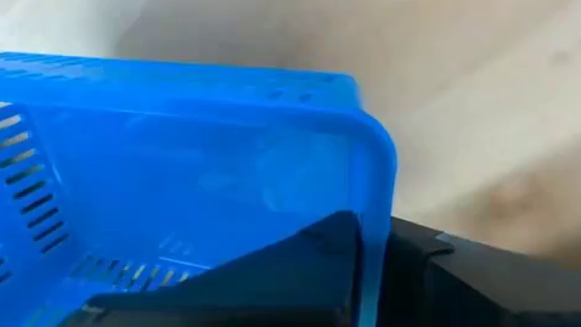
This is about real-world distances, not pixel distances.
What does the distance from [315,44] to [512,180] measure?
0.337ft

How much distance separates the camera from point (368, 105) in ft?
0.526

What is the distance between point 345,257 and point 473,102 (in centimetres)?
11.2

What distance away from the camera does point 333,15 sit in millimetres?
141

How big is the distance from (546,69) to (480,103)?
0.081 feet

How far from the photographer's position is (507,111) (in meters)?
0.146

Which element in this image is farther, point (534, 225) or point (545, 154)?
point (534, 225)

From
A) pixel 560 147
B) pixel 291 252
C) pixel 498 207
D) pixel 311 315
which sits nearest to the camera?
pixel 311 315

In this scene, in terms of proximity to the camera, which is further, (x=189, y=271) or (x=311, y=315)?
(x=189, y=271)

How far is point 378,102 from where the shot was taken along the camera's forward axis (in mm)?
159

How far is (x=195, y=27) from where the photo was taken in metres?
0.159

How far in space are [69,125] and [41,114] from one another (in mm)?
11

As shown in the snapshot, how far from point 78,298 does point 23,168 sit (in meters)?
0.060

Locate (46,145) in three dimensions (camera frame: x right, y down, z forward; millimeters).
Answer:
(-102, -8, 172)

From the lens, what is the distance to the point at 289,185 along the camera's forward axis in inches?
6.25

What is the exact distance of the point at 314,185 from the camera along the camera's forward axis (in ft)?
0.512

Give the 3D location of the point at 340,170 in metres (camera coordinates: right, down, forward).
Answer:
(0.020, 0.003, 0.150)

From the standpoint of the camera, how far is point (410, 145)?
16.7cm

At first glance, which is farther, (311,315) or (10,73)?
(10,73)

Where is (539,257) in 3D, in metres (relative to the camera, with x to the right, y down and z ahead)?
(0.123, 0.046, 0.186)

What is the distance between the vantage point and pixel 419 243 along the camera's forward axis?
7.0 cm

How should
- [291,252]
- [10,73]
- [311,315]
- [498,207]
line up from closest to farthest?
[311,315], [291,252], [10,73], [498,207]

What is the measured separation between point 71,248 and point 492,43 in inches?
7.89
